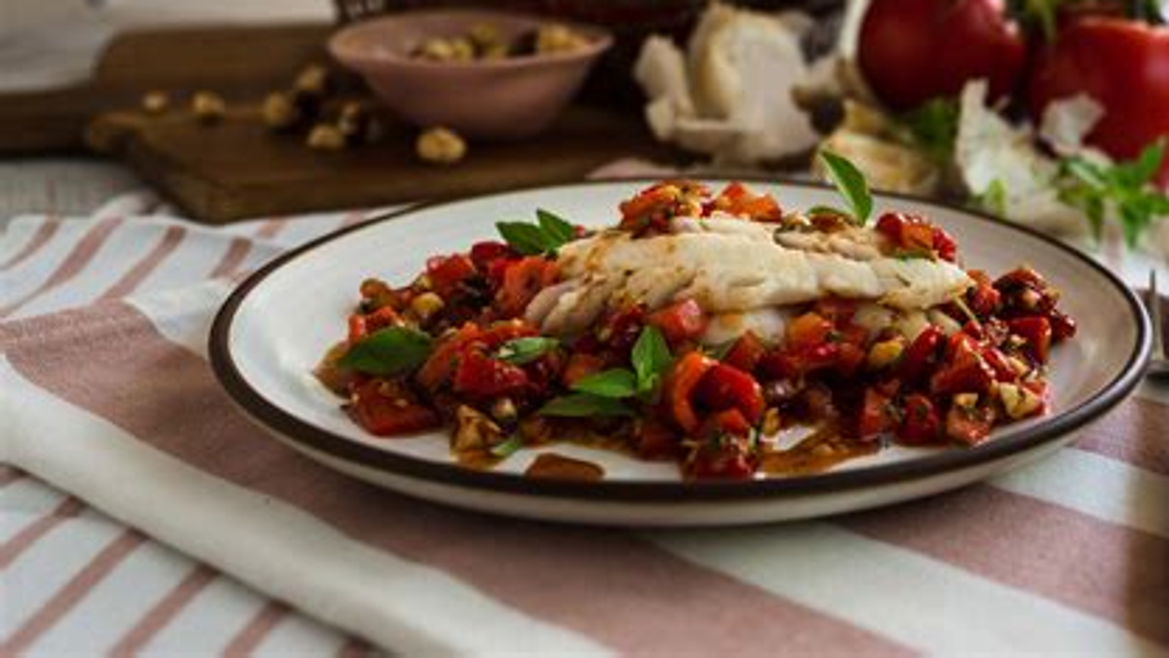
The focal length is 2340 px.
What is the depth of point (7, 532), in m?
0.62
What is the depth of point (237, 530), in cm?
60.0
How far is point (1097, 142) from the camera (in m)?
0.93
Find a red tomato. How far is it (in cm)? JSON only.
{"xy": [1133, 88], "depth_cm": 91.0}
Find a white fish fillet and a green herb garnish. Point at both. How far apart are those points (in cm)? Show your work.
White fish fillet: at (737, 274), depth ≈ 63.7 cm
Green herb garnish: at (619, 383), depth ≈ 61.0 cm
Gap across the image ≈ 4.3 cm
Depth gap = 63.7 - 61.0 = 2.7 cm
Total distance = sqrt(gap across the image^2 + depth gap^2) = sqrt(4.3^2 + 2.7^2) = 5.1 cm
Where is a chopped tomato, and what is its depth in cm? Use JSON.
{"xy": [389, 409], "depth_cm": 62.8}
